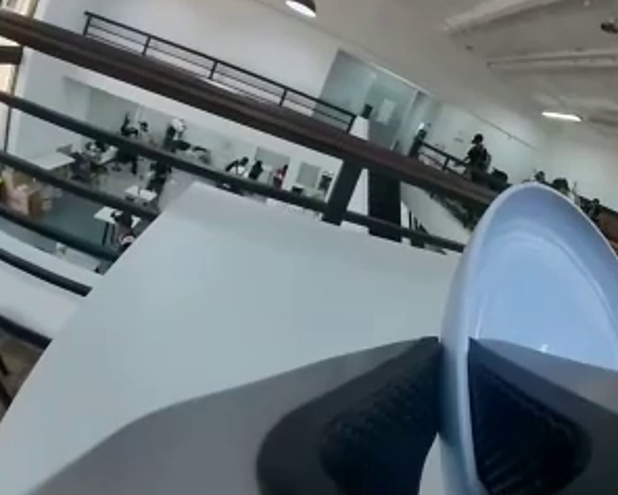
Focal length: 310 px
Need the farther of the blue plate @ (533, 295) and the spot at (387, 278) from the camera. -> The spot at (387, 278), it's more distant.
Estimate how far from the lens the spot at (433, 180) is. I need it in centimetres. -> The depth is 92.1 centimetres.
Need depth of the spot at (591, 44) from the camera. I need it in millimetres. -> Depth: 2712 millimetres.
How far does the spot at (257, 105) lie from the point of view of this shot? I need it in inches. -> I'd say 33.2 inches.
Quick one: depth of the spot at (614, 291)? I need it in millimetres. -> About 158 millimetres.
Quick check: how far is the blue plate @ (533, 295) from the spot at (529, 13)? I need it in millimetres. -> Close to 5428 millimetres.
